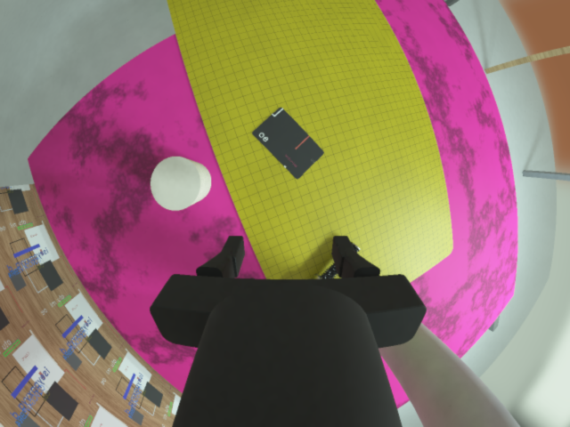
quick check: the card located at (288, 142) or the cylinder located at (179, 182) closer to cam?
It's the cylinder.
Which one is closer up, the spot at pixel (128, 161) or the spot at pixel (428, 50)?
Closer: the spot at pixel (128, 161)
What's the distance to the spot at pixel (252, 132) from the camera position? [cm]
27.5 centimetres or so.
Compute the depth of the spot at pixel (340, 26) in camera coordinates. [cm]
It's roughly 27.0 centimetres from the lens.
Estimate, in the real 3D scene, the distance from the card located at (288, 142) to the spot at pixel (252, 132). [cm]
Straight line: 4.8 centimetres.
